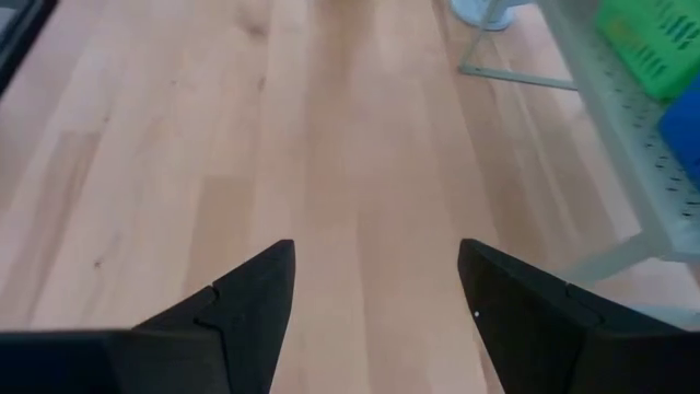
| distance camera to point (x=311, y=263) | 30.0 centimeters |
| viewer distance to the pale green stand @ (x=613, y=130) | 22.2 centimeters |
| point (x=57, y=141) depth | 31.4 centimeters |
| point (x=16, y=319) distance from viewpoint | 24.2 centimeters |
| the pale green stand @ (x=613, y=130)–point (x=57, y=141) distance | 43.7 centimeters |
